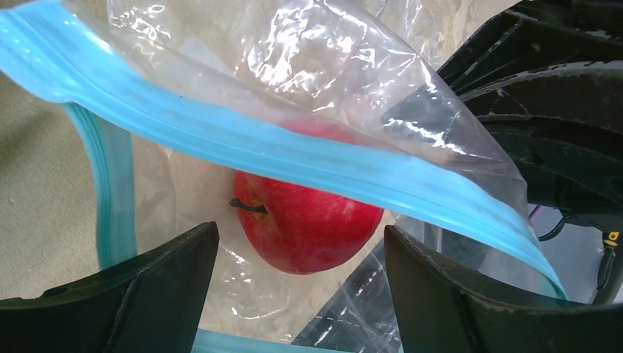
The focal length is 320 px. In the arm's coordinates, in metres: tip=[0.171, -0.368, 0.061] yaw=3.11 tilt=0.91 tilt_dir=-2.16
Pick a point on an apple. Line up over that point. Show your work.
Apple: at (308, 227)
Where the gripper would land: (300, 230)
Offset right in the image ≈ -0.008 m (measured parallel to the ground, though from here the point appears right of the landing spot)
Offset up in the image ≈ 0.007 m
Image right, in the arm's axes = (cos(yaw), sin(yaw)) = (cos(3.11), sin(3.11)) = (-1.000, 0.032)
Image up, in the arm's axes = (-sin(yaw), cos(yaw)) = (-0.032, -1.000)
Move = offset right × image right + offset up × image up = -0.008 × (-1.000, 0.032) + 0.007 × (-0.032, -1.000) = (0.008, -0.007) m
New position = tip + move = (0.171, -0.368) + (0.008, -0.007) = (0.179, -0.375) m
Length of the move = √(0.008² + (-0.007)²) = 0.011 m
Lined up before the move (within 0.02 m)? 0.011 < 0.02, so yes
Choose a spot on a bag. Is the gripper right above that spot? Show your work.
Bag: at (330, 71)
Where the gripper would land: (300, 230)
Offset right in the image ≈ 0.048 m
Offset up in the image ≈ 0.086 m
Image right, in the arm's axes = (cos(yaw), sin(yaw)) = (cos(3.11), sin(3.11)) = (-1.000, 0.032)
Image up, in the arm's axes = (-sin(yaw), cos(yaw)) = (-0.032, -1.000)
Move = offset right × image right + offset up × image up = 0.048 × (-1.000, 0.032) + 0.086 × (-0.032, -1.000) = (-0.051, -0.084) m
New position = tip + move = (0.171, -0.368) + (-0.051, -0.084) = (0.120, -0.452) m
Length of the move = √((-0.051)² + (-0.084)²) = 0.098 m
Lined up (within 0.02 m)? 0.098 ≥ 0.02, so no
